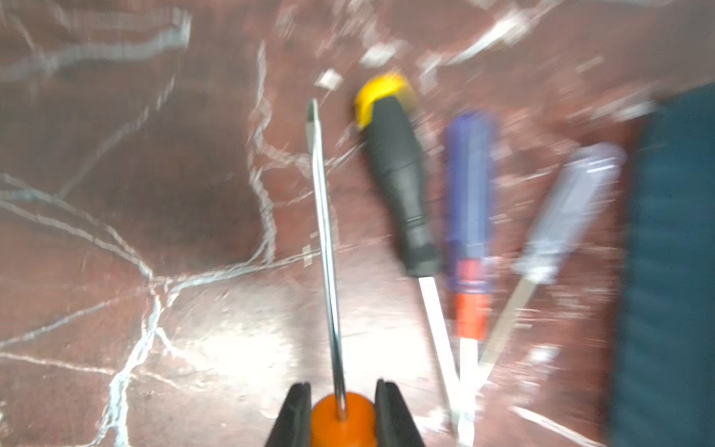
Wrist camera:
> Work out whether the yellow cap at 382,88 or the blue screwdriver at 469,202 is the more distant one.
blue screwdriver
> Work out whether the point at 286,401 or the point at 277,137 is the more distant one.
point at 277,137
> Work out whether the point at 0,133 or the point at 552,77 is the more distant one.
point at 552,77
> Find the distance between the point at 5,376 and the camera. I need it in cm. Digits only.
14
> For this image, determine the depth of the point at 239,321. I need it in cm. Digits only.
16
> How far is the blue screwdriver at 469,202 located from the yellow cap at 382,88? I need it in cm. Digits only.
7
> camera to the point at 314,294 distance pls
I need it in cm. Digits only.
17
